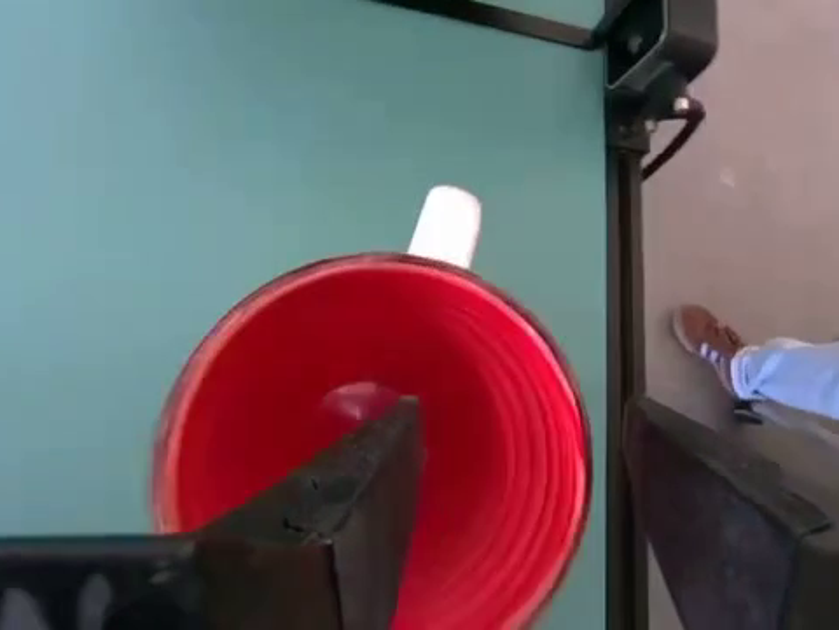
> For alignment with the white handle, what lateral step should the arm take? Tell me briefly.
Something like 23 mm left.
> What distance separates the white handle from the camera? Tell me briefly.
236 mm, roughly.
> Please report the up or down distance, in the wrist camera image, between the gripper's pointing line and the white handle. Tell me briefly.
Around 13 mm up, I think.
